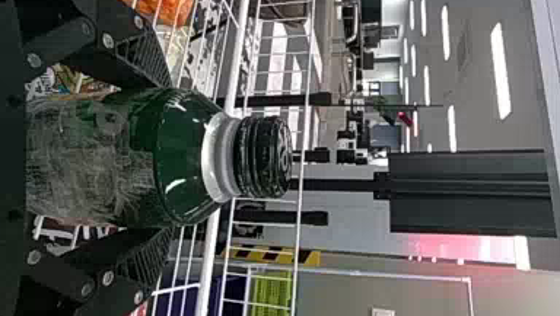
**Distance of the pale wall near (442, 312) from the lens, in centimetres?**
Roughly 165.6cm from the viewpoint.

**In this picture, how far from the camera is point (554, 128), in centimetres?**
Estimated at 29.5cm.

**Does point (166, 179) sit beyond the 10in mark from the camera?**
no

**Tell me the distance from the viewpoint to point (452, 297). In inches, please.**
It's about 65.5in away.

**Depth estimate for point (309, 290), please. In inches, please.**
The camera is 74.0in from point (309, 290).

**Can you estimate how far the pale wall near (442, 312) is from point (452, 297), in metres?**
Close to 0.095m.

